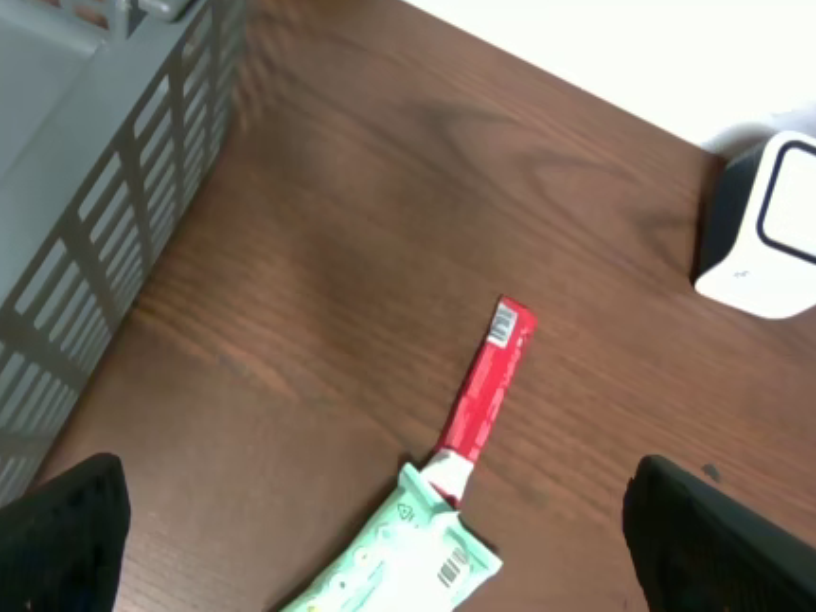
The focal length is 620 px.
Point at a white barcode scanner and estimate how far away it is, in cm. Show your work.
Position in the image: (790, 188)
Edges: (754, 312), (806, 136)
Apparent size = √((806 - 754)² + (312 - 136)²) = 184 px
Real size ≈ 14.1 cm
Depth = focal length × real size / apparent size = 620 × 14.1 / 184 = 47.5 cm
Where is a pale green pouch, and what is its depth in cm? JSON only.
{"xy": [411, 567], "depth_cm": 36.6}
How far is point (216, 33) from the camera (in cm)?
26.6
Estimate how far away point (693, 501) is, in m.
0.076
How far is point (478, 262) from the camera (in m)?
0.473
